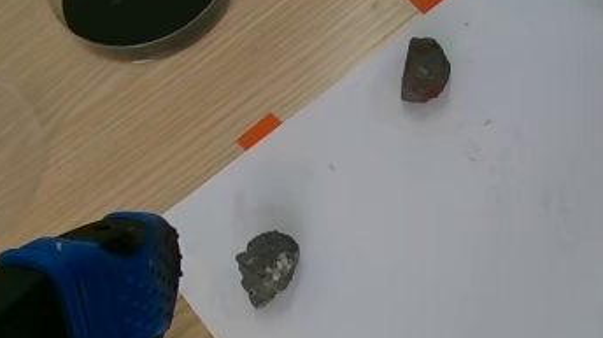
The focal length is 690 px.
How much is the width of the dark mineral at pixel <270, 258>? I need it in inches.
1.0 inches.
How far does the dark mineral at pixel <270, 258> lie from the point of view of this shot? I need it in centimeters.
26.2 centimeters.
